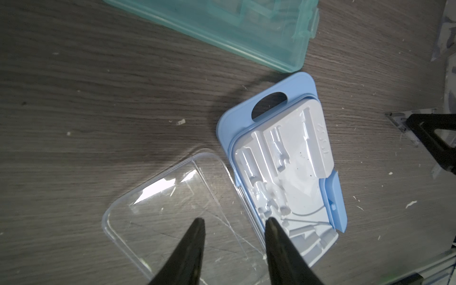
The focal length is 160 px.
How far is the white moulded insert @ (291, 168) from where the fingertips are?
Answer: 8.6 cm
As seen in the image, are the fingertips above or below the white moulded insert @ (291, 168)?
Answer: below
